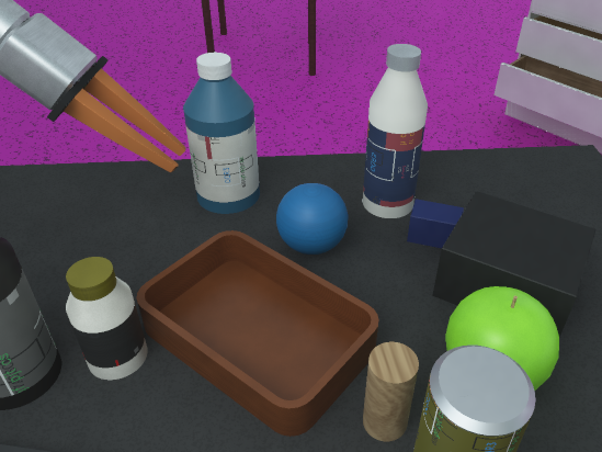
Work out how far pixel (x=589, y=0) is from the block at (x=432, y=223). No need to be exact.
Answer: 146 cm
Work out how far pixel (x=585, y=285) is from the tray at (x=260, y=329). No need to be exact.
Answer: 30 cm
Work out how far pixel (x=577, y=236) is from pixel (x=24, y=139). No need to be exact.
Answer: 183 cm
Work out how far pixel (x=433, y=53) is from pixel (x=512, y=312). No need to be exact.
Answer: 222 cm
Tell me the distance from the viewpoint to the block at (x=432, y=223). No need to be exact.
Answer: 54 cm
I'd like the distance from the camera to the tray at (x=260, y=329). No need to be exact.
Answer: 48 cm
